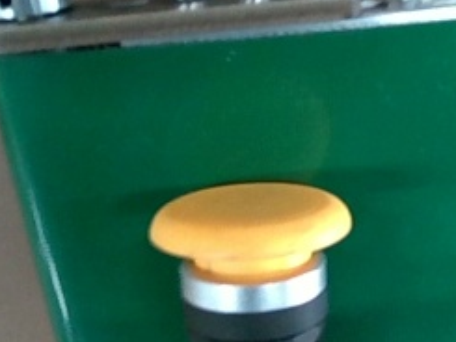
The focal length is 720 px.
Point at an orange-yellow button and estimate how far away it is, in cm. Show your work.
Position in the image: (252, 233)
Opposite edges: (149, 233), (347, 233)
Apparent size = 347 - 149 = 198 px
True size: about 3.8 cm
Distance = focal length * true size / apparent size = 720 * 3.8 / 198 = 13.8 cm
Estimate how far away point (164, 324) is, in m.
0.17
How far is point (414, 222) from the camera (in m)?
0.16
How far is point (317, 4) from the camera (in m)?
0.14
